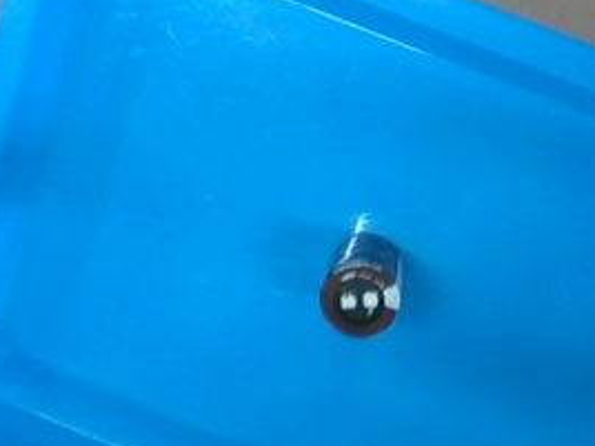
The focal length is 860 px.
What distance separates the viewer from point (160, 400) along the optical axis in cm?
38.9

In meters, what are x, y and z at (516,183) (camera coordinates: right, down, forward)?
(0.088, -0.016, 0.343)

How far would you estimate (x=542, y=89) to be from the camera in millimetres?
329

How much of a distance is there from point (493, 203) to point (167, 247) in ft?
0.45

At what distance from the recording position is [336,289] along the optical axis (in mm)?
317

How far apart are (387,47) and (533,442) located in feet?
0.59

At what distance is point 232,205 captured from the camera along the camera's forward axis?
362mm

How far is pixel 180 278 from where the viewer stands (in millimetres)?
373

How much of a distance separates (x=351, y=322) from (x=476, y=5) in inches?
4.81

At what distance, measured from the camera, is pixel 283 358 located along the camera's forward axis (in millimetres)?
375

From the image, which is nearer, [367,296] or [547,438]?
[367,296]

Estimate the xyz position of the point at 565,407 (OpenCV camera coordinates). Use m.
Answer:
(0.114, 0.079, 0.362)

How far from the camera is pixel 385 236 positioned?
0.36 m

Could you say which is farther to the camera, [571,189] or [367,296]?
[571,189]

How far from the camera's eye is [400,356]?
36.7 cm

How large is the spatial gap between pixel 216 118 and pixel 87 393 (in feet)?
0.46

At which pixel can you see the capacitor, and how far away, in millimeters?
(362, 291), 316 millimeters
